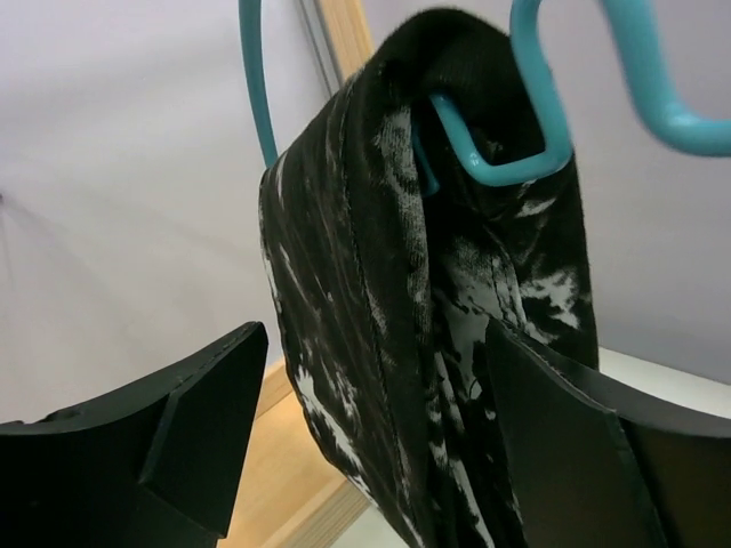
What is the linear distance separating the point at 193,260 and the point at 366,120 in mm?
557

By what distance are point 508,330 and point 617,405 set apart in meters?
0.05

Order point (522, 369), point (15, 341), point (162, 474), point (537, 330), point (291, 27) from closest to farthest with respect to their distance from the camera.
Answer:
point (162, 474) < point (522, 369) < point (537, 330) < point (15, 341) < point (291, 27)

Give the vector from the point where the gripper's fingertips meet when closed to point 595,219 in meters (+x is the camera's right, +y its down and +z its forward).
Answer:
(0.265, -0.084, 0.376)

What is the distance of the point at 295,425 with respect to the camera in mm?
573

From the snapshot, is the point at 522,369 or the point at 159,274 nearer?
the point at 522,369

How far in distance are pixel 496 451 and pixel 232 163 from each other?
0.56m

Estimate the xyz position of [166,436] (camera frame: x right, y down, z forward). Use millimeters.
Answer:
(-37, 29, 79)

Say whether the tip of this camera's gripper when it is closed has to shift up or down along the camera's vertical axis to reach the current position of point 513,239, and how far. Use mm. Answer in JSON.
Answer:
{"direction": "up", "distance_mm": 29}

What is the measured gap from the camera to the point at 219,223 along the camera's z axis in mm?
626

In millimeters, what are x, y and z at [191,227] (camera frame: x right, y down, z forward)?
(-244, -64, 602)

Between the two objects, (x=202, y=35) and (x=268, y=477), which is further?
(x=202, y=35)

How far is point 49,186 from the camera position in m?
0.49

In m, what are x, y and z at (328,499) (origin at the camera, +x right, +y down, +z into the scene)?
(-0.040, 0.212, 0.418)

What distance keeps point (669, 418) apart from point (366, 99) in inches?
3.57

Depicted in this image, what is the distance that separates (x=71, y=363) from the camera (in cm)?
53.7

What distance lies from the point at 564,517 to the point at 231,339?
0.09 meters

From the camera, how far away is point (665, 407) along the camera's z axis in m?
0.08

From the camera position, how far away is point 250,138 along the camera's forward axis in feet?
2.07

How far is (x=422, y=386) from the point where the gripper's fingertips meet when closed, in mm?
24

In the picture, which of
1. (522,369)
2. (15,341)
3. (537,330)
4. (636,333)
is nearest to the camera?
(522,369)

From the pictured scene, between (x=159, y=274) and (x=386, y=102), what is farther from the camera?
(x=159, y=274)

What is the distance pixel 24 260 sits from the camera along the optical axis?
0.49 m

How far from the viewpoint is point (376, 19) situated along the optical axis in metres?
0.59

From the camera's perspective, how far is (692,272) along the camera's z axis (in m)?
0.48

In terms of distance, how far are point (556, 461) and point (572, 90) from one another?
479mm

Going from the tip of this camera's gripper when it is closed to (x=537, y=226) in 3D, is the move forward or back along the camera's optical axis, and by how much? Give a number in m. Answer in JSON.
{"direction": "back", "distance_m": 0.030}
